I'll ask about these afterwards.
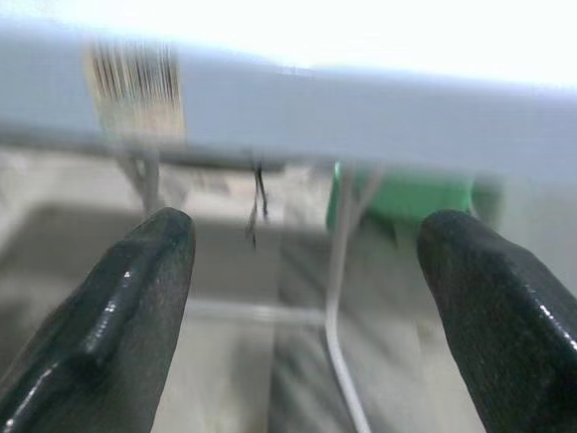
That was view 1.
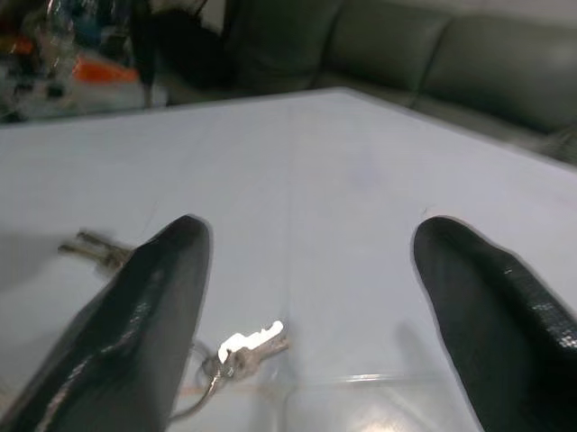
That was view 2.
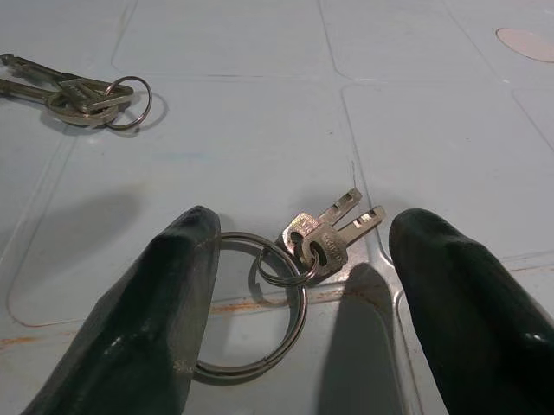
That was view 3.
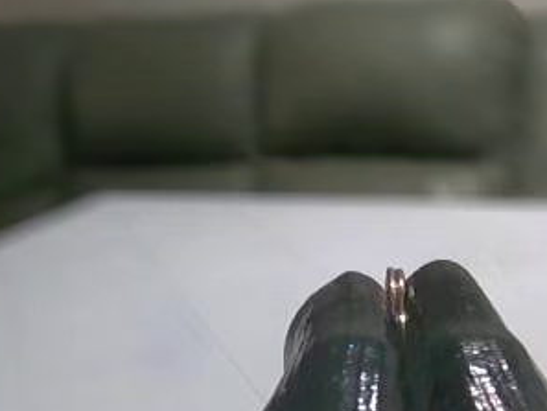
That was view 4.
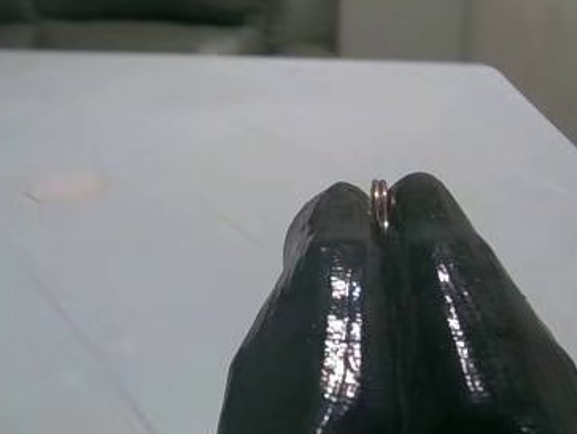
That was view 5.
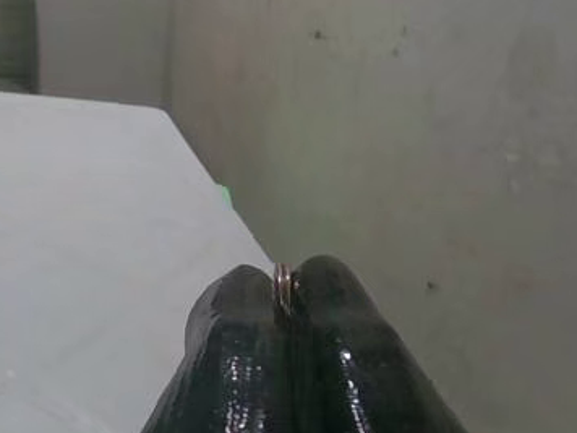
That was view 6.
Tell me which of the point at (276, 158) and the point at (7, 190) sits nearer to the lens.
The point at (7, 190)
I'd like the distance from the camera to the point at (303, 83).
93.7 cm
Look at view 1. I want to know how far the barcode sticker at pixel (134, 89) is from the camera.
13.7 cm
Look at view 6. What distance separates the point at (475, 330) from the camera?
59.2 cm
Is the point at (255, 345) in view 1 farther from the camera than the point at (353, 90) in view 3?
Yes
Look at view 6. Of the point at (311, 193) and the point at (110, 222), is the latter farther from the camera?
No
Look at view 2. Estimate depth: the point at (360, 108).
83.6 cm
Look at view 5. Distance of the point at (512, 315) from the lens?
6.6 cm
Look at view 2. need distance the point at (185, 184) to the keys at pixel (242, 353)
19.2 cm
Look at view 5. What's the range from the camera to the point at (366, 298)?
6.9 cm
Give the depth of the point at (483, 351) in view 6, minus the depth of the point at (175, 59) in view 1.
45.0 cm
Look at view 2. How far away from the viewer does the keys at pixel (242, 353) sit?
19.9 cm
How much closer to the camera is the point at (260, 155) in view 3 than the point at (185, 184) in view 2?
20.4 cm
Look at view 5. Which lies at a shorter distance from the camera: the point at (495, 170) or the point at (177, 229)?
The point at (177, 229)
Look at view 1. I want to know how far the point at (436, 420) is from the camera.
82.2 cm
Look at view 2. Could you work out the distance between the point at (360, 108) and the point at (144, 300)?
83.5 cm
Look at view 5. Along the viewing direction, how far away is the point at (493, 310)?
6.6 cm
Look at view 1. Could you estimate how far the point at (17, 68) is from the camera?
13.7 cm
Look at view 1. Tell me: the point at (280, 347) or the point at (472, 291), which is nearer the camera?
The point at (472, 291)
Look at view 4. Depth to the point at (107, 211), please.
91.2 cm
